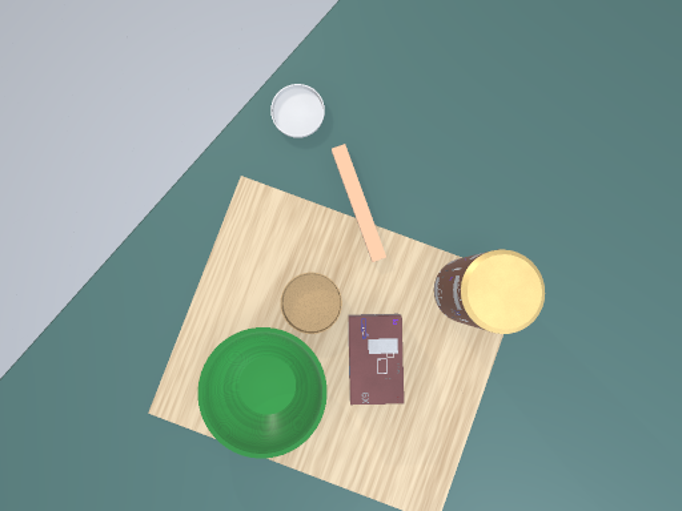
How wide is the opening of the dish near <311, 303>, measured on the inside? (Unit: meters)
Approx. 0.06m.

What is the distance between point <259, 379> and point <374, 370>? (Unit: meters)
Approx. 0.12m.

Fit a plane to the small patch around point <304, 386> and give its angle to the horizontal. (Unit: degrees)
Approx. 42 deg.

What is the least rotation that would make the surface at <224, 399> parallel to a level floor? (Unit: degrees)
Approx. 44 deg.

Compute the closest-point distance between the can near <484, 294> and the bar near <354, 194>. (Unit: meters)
Approx. 0.05m.

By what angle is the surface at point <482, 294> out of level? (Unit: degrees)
Approx. 0 deg.

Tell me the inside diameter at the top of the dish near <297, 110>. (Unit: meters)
Approx. 0.05m.

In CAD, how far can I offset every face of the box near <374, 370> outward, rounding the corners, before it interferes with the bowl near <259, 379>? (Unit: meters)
Approx. 0.02m.

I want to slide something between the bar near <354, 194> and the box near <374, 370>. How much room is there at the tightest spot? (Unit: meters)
Approx. 0.05m.

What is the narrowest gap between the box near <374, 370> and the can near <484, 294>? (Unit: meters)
Approx. 0.04m.

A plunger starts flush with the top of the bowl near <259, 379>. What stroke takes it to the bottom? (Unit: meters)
Approx. 0.03m.

